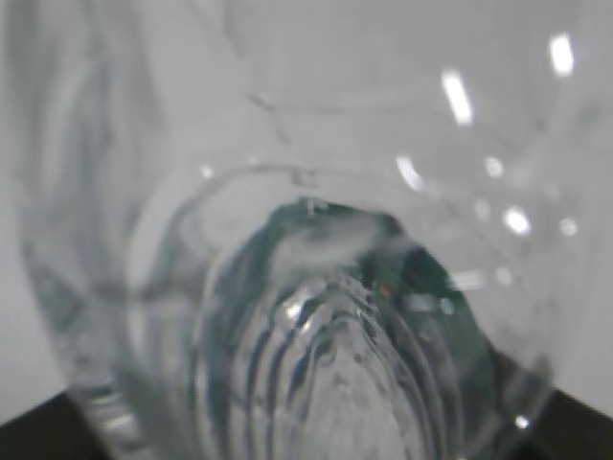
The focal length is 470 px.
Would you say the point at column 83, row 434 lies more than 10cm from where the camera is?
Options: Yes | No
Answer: No
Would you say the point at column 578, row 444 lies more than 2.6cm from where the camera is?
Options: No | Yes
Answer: Yes
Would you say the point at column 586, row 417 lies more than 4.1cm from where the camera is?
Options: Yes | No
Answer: Yes
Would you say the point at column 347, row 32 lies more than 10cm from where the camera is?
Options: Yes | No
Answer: Yes
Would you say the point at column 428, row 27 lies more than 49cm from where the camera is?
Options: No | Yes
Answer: No
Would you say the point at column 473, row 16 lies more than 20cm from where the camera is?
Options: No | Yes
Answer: Yes
